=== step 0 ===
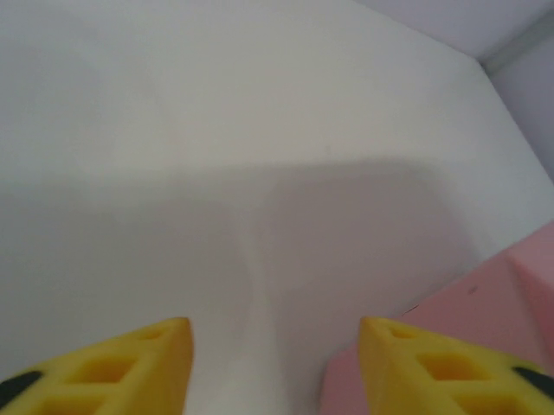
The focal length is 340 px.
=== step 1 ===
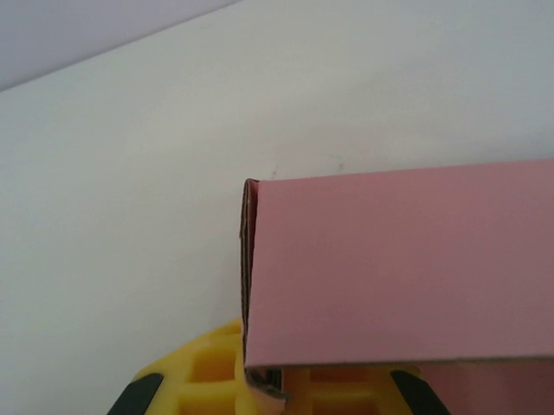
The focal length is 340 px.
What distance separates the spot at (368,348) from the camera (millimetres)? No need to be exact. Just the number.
64
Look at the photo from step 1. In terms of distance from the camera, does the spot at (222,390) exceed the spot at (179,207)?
No.
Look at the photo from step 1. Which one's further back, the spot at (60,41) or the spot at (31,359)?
spot at (60,41)
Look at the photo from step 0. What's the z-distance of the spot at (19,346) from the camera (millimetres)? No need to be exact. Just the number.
111
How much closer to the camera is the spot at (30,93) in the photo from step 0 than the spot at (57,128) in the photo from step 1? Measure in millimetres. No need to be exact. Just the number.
136
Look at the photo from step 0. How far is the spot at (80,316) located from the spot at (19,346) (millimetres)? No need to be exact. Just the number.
19
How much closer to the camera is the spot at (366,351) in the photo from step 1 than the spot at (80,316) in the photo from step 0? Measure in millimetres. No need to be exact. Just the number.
59
